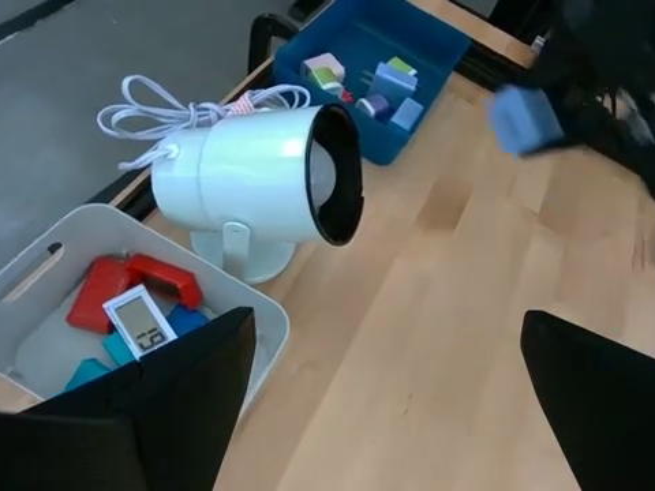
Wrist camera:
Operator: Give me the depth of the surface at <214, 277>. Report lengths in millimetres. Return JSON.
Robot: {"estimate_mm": 360}
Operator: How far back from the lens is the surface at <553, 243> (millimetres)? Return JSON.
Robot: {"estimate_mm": 556}
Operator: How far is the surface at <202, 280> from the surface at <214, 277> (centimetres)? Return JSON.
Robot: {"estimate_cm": 2.0}
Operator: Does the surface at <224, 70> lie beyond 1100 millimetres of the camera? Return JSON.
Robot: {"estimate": true}
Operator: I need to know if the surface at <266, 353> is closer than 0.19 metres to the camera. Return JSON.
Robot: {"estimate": false}
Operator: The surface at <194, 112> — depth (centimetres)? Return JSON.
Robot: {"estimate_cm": 46.0}
